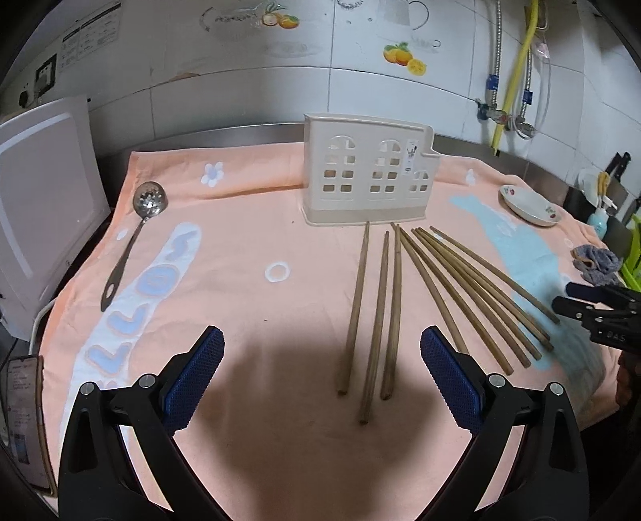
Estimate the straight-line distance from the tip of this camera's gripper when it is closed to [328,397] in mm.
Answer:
65

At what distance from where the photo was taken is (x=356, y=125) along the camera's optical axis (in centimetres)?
25.0

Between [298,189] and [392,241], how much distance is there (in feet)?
0.647

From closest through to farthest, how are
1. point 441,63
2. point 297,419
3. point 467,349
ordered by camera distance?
point 297,419 → point 467,349 → point 441,63

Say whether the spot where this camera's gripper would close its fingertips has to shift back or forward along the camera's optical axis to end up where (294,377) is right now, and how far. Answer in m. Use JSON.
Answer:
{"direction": "forward", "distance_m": 0.034}

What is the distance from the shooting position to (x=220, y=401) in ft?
0.465

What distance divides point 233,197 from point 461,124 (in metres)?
0.525

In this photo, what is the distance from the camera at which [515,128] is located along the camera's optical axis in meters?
0.433

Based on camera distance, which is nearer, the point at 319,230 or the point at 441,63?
the point at 319,230

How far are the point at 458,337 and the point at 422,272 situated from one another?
9.0 cm

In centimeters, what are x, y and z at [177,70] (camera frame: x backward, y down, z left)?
(-27.6, -32.8, 25.2)

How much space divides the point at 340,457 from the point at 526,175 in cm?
84.5

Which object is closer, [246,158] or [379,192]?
[379,192]

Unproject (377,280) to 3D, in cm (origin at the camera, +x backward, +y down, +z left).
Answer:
(-25.1, 2.2, -5.6)

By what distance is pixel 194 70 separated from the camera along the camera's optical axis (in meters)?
0.287

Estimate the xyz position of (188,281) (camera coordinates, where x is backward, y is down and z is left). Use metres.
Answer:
(-0.233, 0.023, 0.143)

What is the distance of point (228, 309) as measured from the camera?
0.210 m

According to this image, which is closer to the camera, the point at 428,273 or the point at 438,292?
the point at 438,292

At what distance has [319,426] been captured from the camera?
13.6 centimetres

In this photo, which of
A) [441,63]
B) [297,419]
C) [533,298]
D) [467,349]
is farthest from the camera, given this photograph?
[441,63]

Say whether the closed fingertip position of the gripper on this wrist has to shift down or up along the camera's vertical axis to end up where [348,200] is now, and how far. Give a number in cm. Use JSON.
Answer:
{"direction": "up", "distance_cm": 11.2}

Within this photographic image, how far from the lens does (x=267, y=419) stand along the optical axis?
13.6 centimetres

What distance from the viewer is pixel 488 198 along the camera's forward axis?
483mm

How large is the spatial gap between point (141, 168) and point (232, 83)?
21.5 centimetres

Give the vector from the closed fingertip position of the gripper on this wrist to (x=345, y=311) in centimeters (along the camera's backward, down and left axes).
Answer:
(-8.7, 1.2, -2.0)

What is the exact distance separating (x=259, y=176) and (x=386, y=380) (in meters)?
0.362

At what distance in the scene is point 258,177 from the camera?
39.5cm
